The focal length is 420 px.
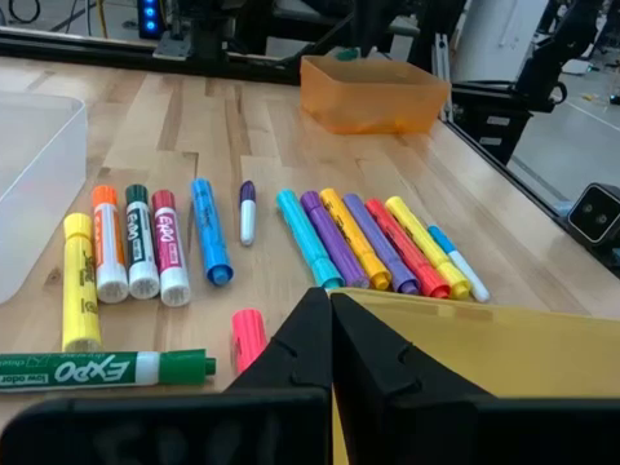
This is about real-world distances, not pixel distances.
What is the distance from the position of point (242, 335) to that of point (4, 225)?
0.146 metres

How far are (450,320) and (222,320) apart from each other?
0.137 meters

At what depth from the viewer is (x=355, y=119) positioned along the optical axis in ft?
1.843

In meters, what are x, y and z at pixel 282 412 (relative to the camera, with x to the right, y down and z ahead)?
(-0.002, 0.015, 0.035)

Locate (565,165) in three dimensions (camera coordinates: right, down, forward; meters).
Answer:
(1.665, -0.434, 2.776)

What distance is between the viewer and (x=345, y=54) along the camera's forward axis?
0.630 meters

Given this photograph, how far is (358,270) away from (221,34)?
56.4 cm

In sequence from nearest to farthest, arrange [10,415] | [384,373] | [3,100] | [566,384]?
[384,373], [10,415], [566,384], [3,100]

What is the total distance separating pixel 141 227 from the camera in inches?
11.67

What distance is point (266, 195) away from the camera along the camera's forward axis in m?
0.400

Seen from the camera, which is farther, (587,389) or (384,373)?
(587,389)

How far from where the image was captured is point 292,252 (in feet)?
1.097

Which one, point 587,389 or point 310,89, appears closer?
point 587,389

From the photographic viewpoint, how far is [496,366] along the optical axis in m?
0.233

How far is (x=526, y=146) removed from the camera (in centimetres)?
292.5

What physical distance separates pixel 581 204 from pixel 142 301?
410 mm

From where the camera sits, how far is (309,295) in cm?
10.1

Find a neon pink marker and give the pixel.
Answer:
[248,339]
